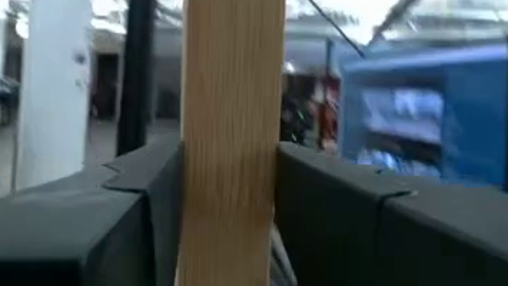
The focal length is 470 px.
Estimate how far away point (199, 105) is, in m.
0.101
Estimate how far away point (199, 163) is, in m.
0.102
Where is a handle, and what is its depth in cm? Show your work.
Position in the image: (232, 79)
Edge pixels: (182, 76), (279, 80)
Size in the image = sqrt((279 - 182)**2 + (80 - 76)**2) = 97 px
Real size ~ 2.1 cm
Distance from the camera = focal length * real size / size in the image = 470 * 2.1 / 97 = 10.2 cm
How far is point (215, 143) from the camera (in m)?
0.101
